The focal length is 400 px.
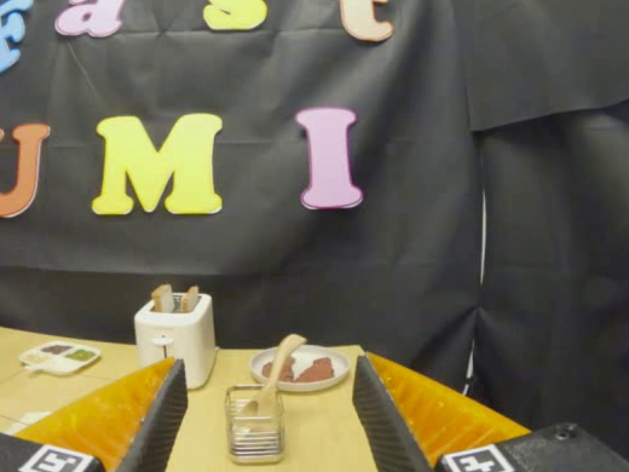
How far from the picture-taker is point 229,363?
79.9cm

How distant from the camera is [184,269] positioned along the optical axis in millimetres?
958

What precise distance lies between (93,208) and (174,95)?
1.386 feet

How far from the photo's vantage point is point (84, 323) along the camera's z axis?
89.8 centimetres

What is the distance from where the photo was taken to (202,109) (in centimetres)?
98.4

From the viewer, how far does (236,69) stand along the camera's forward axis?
0.998 m

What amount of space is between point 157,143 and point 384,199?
25.13 inches

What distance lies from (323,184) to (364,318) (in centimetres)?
42.7

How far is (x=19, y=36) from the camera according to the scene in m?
0.765

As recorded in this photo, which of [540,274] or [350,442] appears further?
[540,274]

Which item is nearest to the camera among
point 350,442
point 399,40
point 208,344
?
point 350,442

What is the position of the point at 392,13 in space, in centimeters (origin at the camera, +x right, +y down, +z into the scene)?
(28.2, -81.2, 106.7)

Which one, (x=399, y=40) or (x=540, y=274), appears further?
(x=399, y=40)

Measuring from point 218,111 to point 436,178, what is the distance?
2.123 ft

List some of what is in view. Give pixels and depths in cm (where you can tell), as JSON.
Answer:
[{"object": "wire chopstick holder", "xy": [254, 425]}, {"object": "wooden spoon", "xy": [278, 364], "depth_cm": 56.3}]

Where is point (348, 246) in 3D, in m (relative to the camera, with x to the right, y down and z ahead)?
(0.092, 0.032, 1.031)

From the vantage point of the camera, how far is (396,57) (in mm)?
1027

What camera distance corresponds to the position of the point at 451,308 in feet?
3.537
